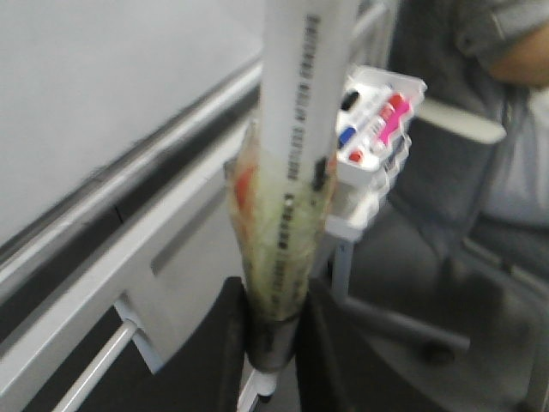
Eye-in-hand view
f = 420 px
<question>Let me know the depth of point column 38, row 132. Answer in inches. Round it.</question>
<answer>It's about 6 inches away.</answer>
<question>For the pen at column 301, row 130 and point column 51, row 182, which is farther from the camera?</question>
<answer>The more distant is point column 51, row 182.</answer>
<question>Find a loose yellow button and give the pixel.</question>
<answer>I can't spot any loose yellow button.</answer>
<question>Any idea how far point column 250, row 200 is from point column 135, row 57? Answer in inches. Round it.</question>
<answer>My estimate is 5 inches.</answer>
